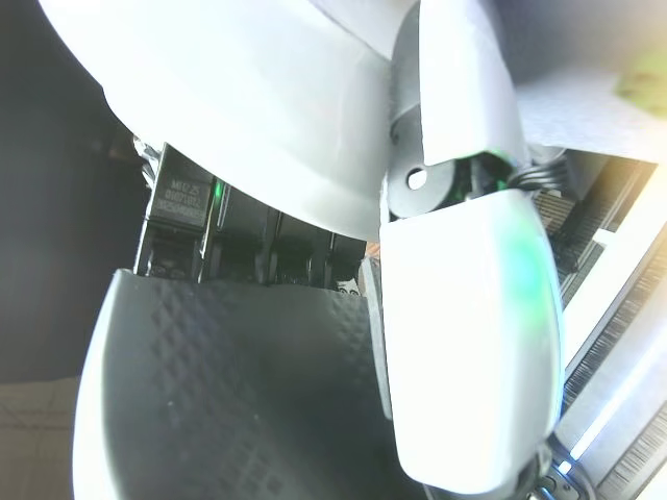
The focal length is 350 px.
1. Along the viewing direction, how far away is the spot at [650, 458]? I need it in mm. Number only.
400
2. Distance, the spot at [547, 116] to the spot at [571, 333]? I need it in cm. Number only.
35.8
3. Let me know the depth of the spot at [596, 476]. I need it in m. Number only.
0.434
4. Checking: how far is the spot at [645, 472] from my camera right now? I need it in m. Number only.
0.400
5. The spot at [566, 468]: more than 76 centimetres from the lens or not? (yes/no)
No.
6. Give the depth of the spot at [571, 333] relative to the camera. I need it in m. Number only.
0.522
